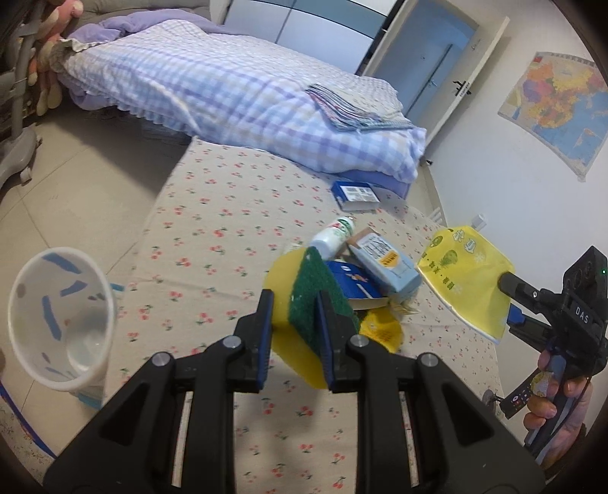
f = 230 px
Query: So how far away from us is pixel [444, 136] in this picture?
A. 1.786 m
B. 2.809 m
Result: A. 1.786 m
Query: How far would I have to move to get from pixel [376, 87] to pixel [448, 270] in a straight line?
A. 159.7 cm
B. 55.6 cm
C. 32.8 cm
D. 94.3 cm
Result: A. 159.7 cm
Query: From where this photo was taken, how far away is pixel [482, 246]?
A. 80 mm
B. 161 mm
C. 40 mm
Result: B. 161 mm
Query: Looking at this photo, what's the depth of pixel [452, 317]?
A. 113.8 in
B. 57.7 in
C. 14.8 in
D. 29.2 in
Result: C. 14.8 in
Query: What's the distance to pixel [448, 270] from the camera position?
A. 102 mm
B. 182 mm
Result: B. 182 mm
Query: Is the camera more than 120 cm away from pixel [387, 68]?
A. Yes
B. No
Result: A. Yes
